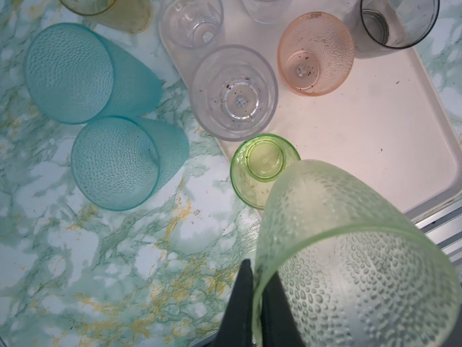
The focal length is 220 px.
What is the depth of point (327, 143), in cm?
30.2
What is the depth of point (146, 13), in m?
0.281
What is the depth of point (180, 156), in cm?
25.4
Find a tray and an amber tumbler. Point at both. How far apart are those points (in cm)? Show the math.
Tray: pixel (377, 128), depth ~ 29.8 cm
Amber tumbler: pixel (324, 61), depth ~ 28.1 cm
Offset in the image plane ~ 10.8 cm
Depth offset = 29.8 - 28.1 = 1.7 cm
Straight-line distance = sqrt(offset in the image plane**2 + depth offset**2) = sqrt(10.8**2 + 1.7**2) = 10.9 cm
